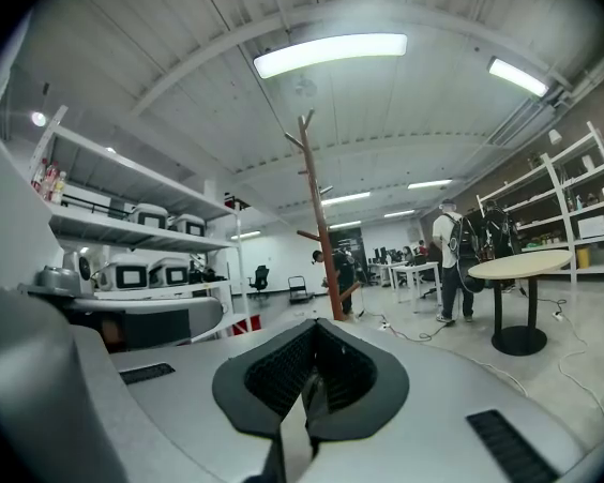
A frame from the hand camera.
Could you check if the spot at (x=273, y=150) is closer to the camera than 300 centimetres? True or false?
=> True
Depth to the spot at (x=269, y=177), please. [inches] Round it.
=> Depth: 117 inches.
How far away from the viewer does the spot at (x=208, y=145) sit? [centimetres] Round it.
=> It's about 189 centimetres away.
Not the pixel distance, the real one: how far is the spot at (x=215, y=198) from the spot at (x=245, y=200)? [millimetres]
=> Somewhere around 1093 millimetres.
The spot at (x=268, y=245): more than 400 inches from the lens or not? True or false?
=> False
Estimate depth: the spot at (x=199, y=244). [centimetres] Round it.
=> The depth is 143 centimetres.
